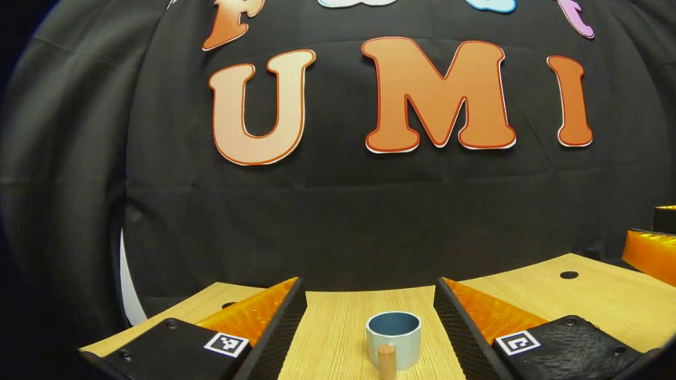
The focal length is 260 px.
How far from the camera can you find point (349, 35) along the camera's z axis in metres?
0.558

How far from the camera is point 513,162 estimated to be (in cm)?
53.6

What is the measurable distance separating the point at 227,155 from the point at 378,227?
0.457 meters

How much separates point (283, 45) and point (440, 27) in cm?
44.8

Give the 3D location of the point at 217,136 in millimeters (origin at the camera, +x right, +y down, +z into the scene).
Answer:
(-350, -165, 645)

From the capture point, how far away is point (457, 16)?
500 millimetres

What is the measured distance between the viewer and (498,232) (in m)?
0.567

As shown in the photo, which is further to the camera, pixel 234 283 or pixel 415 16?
pixel 234 283

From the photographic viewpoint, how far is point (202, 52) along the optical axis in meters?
0.628

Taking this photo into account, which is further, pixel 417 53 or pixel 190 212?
pixel 190 212

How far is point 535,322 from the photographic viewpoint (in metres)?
0.064

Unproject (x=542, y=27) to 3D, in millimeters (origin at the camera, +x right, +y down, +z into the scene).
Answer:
(661, -602, 441)

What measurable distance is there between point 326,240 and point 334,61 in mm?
530

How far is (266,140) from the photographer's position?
24.38 inches

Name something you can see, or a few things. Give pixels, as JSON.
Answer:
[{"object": "short wooden handle", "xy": [387, 363]}]

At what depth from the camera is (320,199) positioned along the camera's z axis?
2.070 ft

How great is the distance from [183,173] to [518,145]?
98.5cm
